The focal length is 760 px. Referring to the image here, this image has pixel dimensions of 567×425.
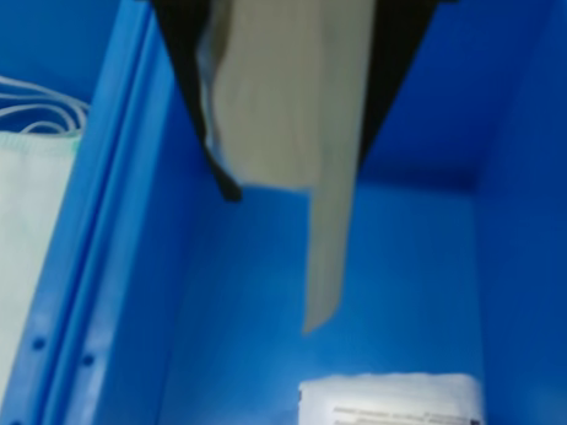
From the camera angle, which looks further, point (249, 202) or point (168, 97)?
point (249, 202)

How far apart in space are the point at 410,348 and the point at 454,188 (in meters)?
0.089

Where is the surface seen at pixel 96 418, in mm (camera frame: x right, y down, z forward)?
(-45, 50, 185)

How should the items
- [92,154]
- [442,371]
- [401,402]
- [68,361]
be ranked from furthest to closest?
[442,371] > [401,402] > [92,154] > [68,361]

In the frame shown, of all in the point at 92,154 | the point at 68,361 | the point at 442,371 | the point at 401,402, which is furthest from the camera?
the point at 442,371

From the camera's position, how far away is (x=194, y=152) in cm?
31.7

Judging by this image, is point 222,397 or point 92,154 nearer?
point 92,154

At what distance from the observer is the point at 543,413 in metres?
0.261

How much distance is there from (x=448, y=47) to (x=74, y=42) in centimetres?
15.9

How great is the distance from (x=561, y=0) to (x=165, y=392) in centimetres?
21.2

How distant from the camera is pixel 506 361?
0.300 meters

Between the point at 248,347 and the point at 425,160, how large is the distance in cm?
12.7

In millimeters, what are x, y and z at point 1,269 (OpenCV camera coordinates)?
(-116, 24, 311)

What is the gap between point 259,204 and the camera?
1.176ft

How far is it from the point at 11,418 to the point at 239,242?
175 millimetres

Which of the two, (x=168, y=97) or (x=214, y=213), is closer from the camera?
(x=168, y=97)

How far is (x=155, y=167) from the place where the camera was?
0.732 feet

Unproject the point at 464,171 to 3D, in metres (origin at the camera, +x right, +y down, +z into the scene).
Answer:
(0.087, -0.020, 0.369)

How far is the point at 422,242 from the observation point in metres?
0.355

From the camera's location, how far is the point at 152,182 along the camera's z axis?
220 mm

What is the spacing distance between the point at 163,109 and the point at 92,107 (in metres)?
0.022

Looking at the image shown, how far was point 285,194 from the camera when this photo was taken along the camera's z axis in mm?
364

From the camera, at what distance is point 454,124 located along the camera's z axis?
1.138ft
